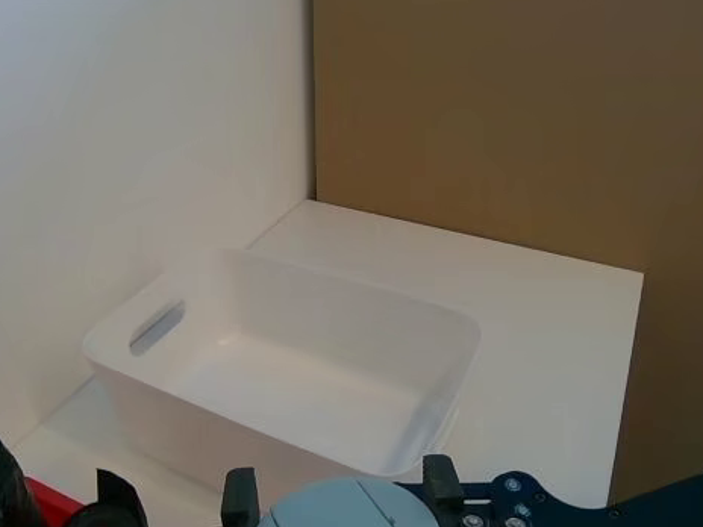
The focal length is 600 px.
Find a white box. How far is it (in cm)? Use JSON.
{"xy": [305, 374], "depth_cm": 62.0}
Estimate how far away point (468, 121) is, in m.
0.763
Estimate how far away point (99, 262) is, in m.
0.593
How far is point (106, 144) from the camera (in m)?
0.562
